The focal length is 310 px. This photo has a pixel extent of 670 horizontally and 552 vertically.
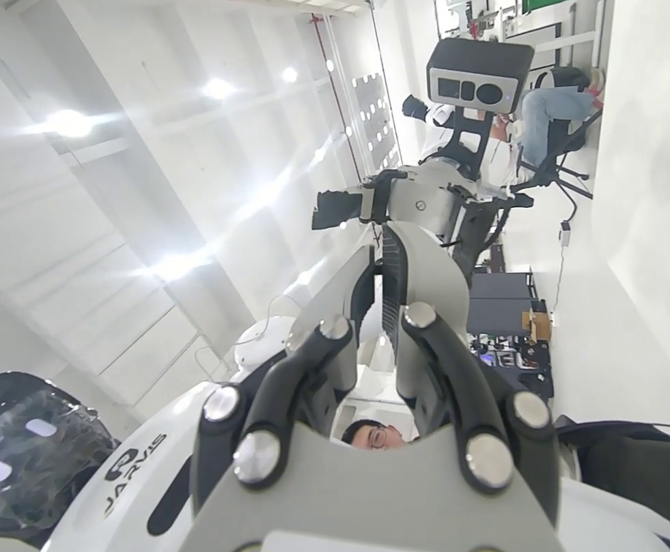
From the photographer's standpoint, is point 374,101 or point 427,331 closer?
point 427,331

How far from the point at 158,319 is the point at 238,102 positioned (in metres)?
3.223

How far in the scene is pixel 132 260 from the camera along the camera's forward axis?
3963 mm

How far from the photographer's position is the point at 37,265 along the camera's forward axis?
11.174ft

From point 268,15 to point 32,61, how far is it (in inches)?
127.62

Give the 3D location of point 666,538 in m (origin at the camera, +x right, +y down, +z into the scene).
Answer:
(0.324, 0.255, 0.281)

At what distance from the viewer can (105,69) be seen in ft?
11.354

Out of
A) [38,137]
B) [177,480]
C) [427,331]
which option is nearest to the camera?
[427,331]

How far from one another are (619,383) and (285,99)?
5672 millimetres

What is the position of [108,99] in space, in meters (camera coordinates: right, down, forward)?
(-2.525, -2.033, 3.637)

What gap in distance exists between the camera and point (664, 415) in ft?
5.149

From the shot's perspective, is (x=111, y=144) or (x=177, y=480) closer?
(x=177, y=480)

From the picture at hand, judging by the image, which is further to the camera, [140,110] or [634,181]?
[140,110]

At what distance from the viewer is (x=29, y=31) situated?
3.152 meters

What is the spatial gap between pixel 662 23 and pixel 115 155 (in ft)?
14.795

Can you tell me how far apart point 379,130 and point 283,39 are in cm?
244.1

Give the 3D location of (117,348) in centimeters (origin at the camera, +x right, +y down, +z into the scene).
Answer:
(-240.7, 77.6, 395.2)

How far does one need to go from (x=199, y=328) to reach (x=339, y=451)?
4.903m

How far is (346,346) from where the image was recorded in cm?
8.6

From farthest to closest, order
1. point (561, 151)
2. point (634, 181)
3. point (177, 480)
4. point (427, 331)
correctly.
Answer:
1. point (561, 151)
2. point (177, 480)
3. point (634, 181)
4. point (427, 331)

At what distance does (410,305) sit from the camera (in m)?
0.087

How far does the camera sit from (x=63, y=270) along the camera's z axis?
355.0cm

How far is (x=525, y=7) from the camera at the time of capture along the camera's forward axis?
5.763 feet
